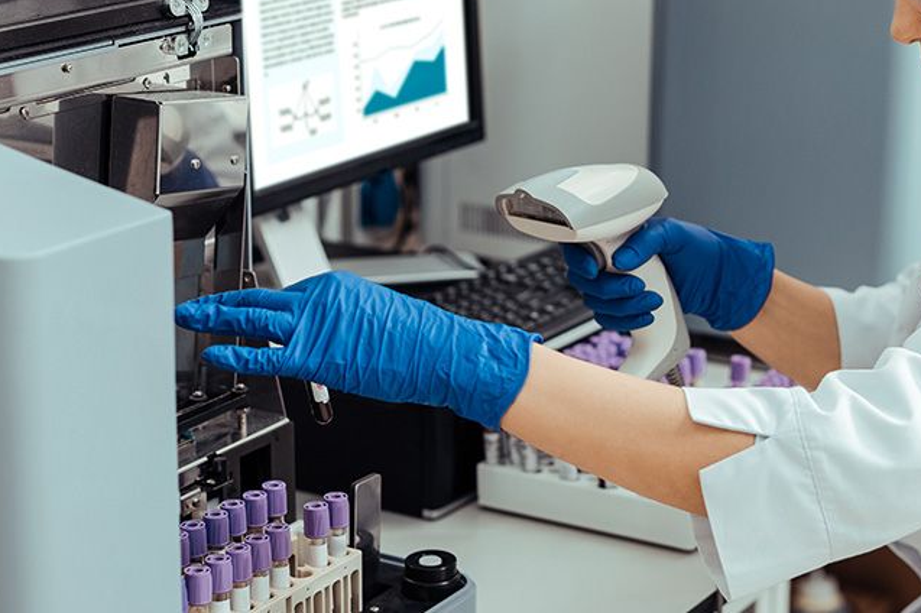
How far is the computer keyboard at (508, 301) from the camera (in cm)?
160.1
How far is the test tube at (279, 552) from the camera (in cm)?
100.5
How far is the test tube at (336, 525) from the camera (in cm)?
105.5
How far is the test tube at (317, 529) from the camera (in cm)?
104.3
